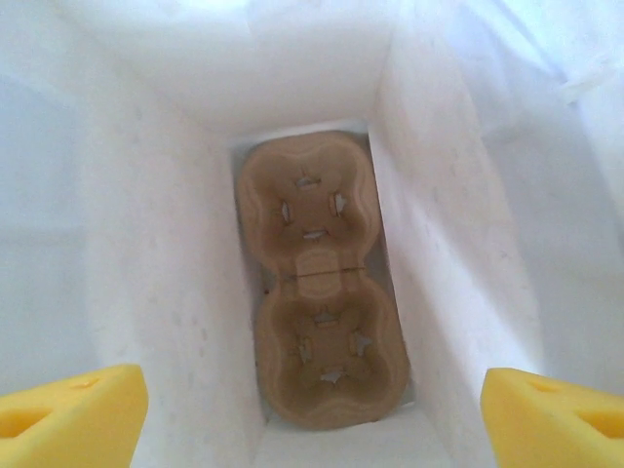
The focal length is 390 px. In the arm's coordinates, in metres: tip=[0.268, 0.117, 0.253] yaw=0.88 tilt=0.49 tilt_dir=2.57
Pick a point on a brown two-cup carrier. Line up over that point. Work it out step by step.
Brown two-cup carrier: pixel (316, 312)
Going straight down, the gripper lands at: (332, 299)
Offset right in the image ≈ -0.013 m
Offset up in the image ≈ -0.011 m
Image right, in the arm's axes = (cos(yaw), sin(yaw)) = (cos(0.88), sin(0.88)) = (0.637, 0.771)
Image up, in the arm's axes = (-sin(yaw), cos(yaw)) = (-0.771, 0.637)
Move = offset right × image right + offset up × image up = -0.013 × (0.637, 0.771) + (-0.011) × (-0.771, 0.637) = (0.000, -0.017) m
Goal = tip + move = (0.268, 0.117) + (0.000, -0.017) = (0.268, 0.100) m
Length of the move = √(0.000² + (-0.017)²) = 0.017 m
Lined up already (within 0.02 m)? 0.017 < 0.02, so yes
